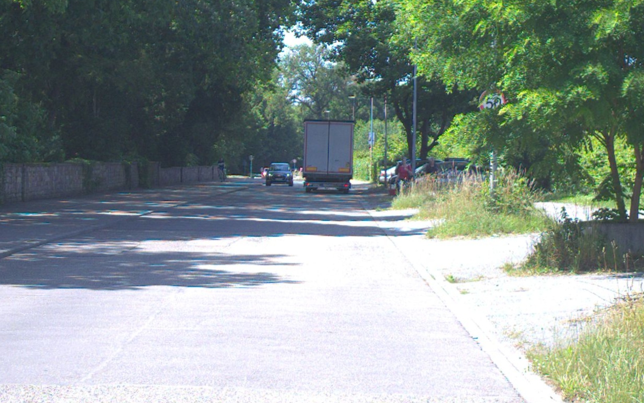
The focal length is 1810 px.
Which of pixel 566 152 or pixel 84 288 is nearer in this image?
pixel 84 288

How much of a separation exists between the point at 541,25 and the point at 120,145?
58146 millimetres

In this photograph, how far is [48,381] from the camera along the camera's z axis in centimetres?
1234

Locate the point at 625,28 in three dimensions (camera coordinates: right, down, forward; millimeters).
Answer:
(3654, -2060, 21793)

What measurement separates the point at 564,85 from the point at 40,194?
35.9m

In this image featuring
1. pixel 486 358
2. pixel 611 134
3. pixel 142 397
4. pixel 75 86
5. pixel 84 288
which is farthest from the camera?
pixel 75 86

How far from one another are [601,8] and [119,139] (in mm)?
57415

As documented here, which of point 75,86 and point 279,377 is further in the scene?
point 75,86

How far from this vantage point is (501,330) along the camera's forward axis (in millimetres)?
17381

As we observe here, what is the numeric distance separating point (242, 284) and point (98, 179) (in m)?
48.0

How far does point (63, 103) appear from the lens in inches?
2719

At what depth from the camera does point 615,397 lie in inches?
413

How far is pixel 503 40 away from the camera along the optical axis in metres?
24.3

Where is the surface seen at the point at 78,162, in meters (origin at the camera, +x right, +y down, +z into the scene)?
(-8.87, -1.42, 65.93)

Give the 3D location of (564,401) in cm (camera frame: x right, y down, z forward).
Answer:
(163, 133, 1213)

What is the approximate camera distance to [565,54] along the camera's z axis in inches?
881

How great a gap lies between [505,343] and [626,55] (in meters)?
8.02

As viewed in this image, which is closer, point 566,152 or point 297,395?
point 297,395

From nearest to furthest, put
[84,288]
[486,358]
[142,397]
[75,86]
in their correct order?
[142,397] → [486,358] → [84,288] → [75,86]

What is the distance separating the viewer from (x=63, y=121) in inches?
2692

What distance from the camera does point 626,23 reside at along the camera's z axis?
21.9m

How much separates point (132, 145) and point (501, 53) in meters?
55.2

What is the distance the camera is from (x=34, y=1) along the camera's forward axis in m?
45.8
